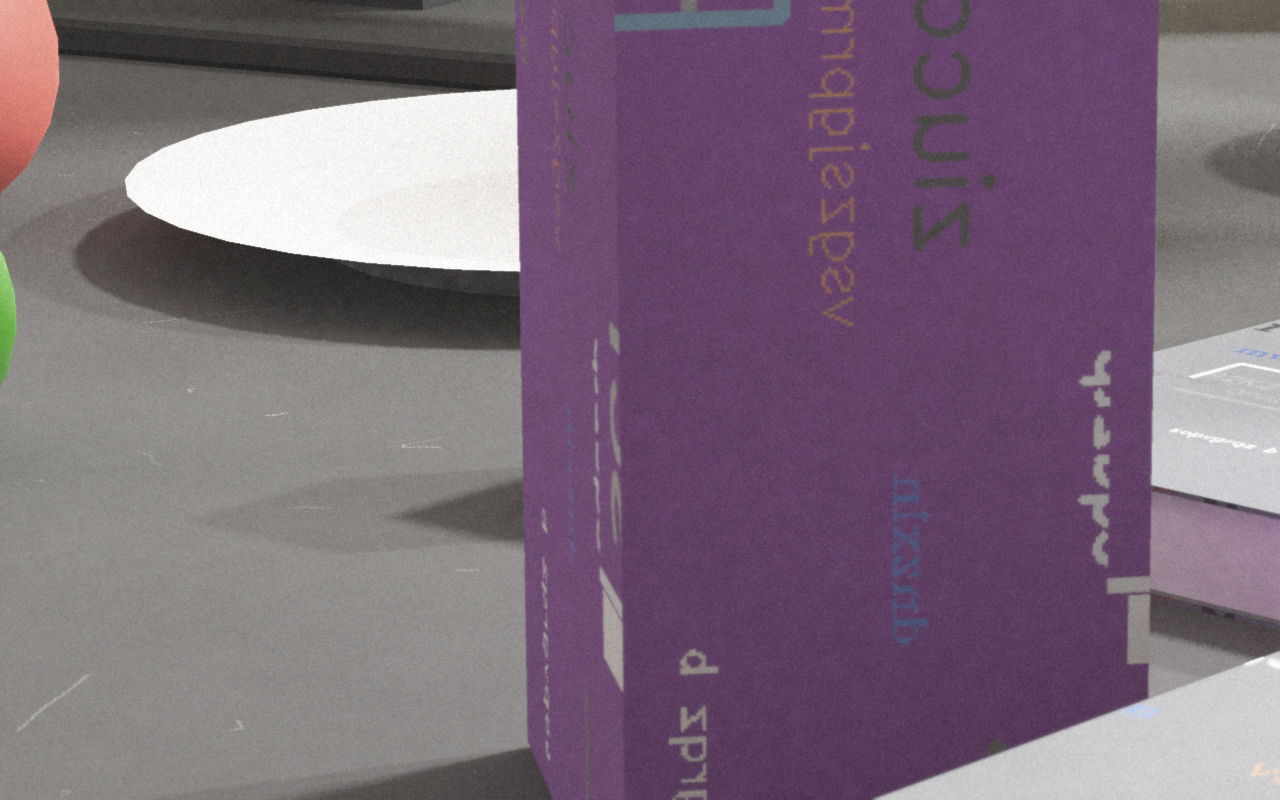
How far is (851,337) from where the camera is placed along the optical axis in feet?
1.890

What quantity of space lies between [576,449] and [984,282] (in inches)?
2.59

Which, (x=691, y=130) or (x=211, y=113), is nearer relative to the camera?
(x=691, y=130)

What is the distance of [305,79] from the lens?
4.051 feet

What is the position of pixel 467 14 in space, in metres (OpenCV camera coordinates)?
(-0.047, -0.104, 1.274)

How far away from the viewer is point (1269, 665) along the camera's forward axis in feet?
1.687

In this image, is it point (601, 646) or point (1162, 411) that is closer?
point (601, 646)

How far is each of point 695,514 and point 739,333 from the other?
0.023 m

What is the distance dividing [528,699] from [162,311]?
0.305 metres

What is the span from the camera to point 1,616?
2.456ft

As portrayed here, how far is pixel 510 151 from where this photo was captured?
1.094 meters

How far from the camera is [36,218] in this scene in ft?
3.476

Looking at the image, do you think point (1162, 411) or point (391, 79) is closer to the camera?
point (1162, 411)

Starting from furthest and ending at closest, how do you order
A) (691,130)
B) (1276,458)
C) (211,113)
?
(211,113)
(1276,458)
(691,130)

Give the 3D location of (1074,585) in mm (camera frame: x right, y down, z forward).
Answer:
(54, 23, 588)

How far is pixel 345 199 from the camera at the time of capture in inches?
41.39

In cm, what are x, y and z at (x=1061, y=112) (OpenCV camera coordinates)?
(5.1, -3.5, 57.4)

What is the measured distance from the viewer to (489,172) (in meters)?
1.085

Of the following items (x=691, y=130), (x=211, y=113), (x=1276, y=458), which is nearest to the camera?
(x=691, y=130)

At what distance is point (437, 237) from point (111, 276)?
0.071 m

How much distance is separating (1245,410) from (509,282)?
0.217 m

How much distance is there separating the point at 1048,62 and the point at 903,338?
0.038 m

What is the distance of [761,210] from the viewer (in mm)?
571
